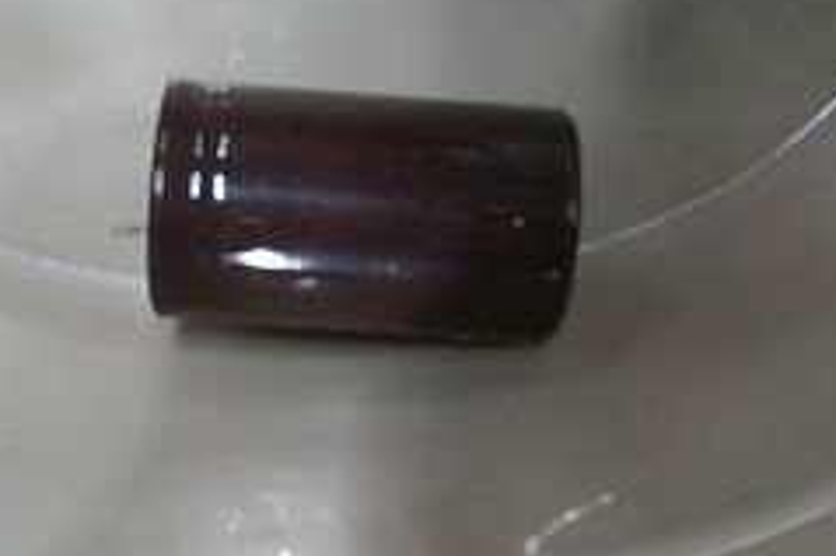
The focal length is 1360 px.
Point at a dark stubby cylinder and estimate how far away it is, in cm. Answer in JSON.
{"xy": [313, 208], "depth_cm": 15.5}
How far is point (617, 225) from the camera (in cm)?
18.1
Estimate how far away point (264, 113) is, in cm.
15.6
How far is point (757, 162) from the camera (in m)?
0.177
